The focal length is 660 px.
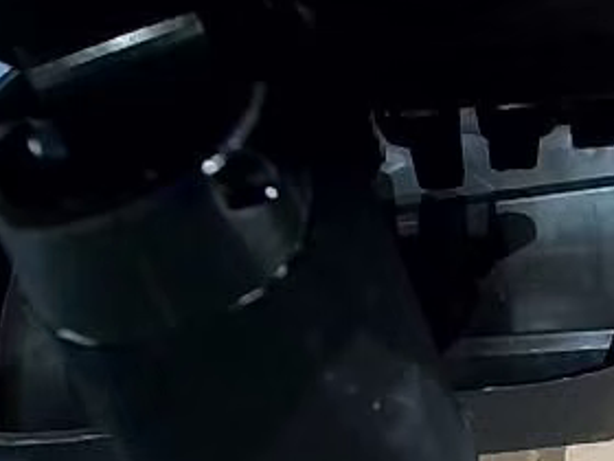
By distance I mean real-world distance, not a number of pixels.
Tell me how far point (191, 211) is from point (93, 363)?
17 mm

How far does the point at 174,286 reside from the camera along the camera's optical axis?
58 millimetres

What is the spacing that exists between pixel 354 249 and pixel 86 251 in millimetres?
23

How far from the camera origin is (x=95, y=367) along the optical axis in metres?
0.062

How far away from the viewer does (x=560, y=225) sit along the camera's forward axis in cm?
19.5

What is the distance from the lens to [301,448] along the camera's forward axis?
0.065 meters

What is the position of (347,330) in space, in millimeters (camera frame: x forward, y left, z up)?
(65, -4, -10)

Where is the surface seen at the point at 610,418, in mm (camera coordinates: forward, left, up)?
(149, -75, -46)

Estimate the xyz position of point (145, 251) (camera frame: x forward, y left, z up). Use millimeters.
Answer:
(57, 12, -2)

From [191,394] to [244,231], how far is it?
0.015 m

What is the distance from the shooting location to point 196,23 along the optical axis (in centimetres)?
5.7

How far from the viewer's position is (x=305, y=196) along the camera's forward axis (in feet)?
0.204

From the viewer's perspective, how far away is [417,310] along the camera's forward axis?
0.247 ft

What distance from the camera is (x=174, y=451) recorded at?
0.207 feet

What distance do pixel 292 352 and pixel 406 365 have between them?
0.015 m

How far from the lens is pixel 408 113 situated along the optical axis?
0.241 ft
